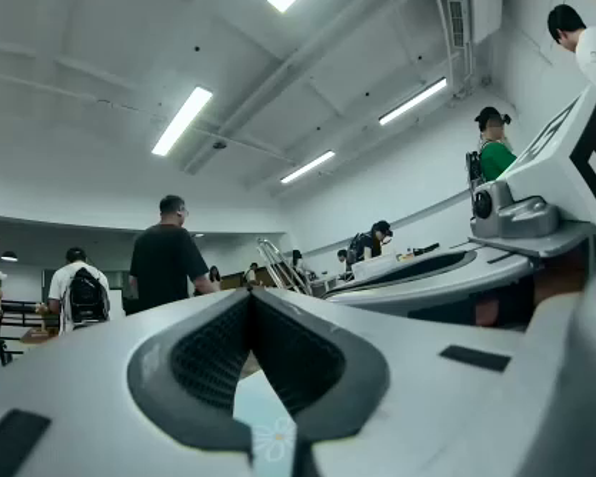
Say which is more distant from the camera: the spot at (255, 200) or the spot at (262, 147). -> spot at (255, 200)
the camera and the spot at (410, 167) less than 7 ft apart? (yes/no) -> no
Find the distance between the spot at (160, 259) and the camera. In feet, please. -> 3.9
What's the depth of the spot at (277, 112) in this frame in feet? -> 10.1
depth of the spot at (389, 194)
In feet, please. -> 14.9
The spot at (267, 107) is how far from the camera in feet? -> 9.1
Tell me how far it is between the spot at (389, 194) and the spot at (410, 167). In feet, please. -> 2.3
